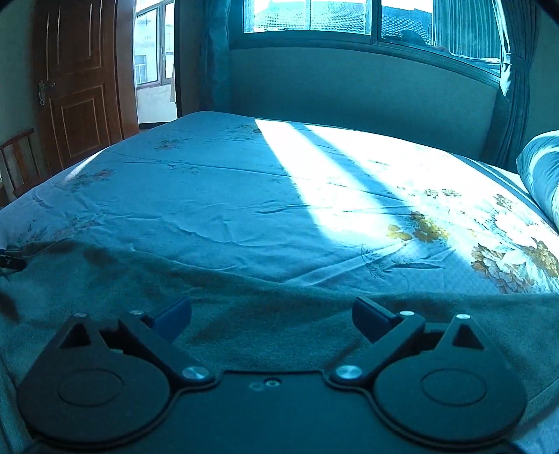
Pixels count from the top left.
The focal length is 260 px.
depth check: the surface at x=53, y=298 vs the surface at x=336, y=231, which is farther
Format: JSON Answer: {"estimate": "surface at x=336, y=231"}
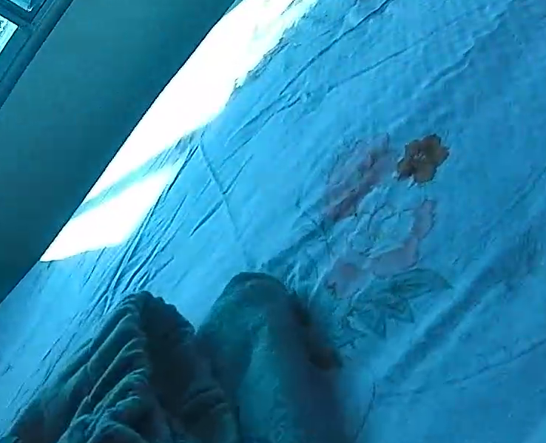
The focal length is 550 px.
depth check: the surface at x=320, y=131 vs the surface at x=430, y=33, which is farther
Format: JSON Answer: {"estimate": "surface at x=320, y=131"}
